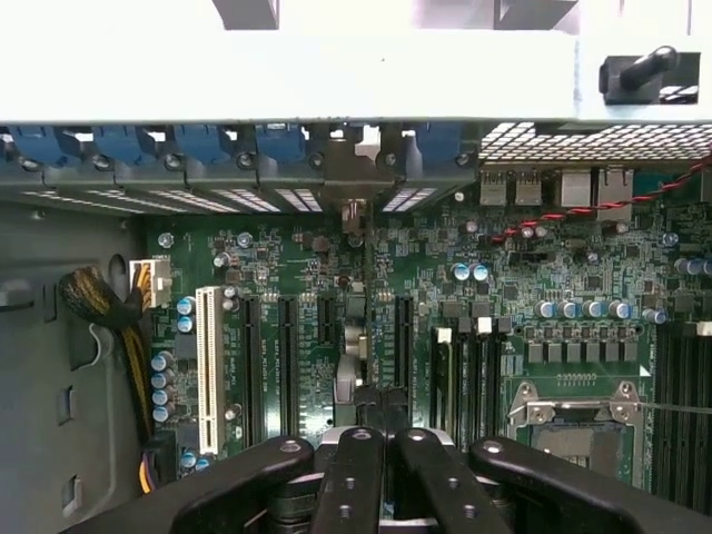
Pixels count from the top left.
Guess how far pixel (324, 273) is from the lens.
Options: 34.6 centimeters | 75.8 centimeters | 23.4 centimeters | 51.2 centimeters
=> 23.4 centimeters
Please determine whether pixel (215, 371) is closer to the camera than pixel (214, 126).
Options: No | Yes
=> No
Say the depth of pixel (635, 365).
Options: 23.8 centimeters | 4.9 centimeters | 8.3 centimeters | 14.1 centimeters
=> 23.8 centimeters
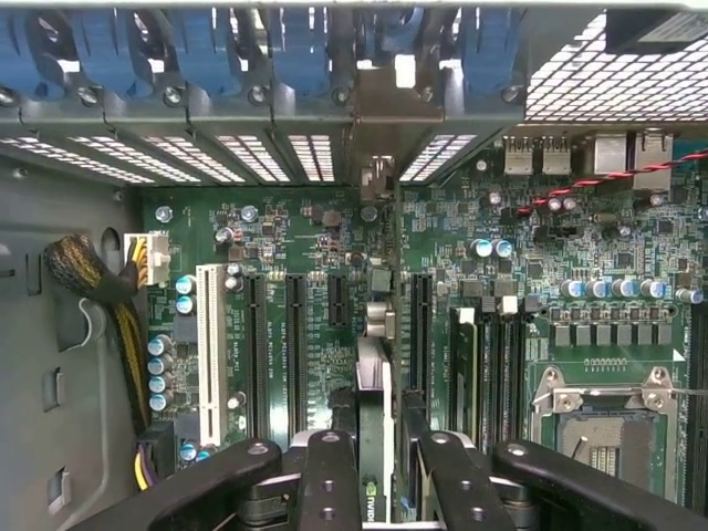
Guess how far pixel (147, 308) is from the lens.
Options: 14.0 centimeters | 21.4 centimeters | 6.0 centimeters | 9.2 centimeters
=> 21.4 centimeters
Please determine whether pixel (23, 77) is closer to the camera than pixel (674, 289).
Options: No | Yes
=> Yes
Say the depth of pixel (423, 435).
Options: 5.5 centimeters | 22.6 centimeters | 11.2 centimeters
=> 11.2 centimeters
